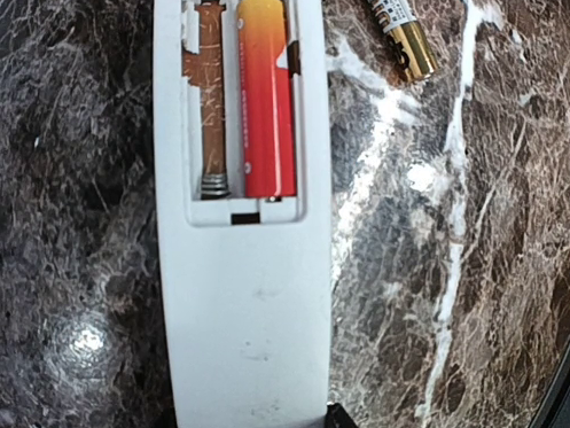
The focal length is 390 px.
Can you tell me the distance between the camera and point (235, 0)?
0.249ft

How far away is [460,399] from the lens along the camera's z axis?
118 mm

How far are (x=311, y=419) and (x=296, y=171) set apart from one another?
0.056 meters

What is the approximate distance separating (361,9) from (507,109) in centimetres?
5.9

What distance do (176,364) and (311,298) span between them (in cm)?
3.1

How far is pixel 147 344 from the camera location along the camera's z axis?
0.093 m

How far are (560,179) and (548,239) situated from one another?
2.3 cm

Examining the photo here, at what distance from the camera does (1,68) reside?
8.0 centimetres

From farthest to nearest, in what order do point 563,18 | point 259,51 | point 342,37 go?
point 563,18 > point 342,37 > point 259,51

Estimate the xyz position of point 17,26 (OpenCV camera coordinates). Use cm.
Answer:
(-7.0, -5.1, 8.0)

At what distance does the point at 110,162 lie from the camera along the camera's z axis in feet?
0.291

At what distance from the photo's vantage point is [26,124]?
0.083 meters

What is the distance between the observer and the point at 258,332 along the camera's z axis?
0.078 m

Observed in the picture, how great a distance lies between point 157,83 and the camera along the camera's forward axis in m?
0.071

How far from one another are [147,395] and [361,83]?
4.04 inches

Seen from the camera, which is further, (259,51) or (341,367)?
(341,367)

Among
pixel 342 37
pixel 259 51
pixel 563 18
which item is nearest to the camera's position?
pixel 259 51

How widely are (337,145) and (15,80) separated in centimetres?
8.7

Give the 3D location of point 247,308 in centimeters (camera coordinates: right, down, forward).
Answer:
(-0.7, 1.9, 7.7)

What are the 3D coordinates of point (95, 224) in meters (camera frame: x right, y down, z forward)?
(-0.046, 0.003, 0.089)

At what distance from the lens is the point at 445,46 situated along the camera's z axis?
0.108 m

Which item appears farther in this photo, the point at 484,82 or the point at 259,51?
the point at 484,82

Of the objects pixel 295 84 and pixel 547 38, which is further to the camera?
pixel 547 38
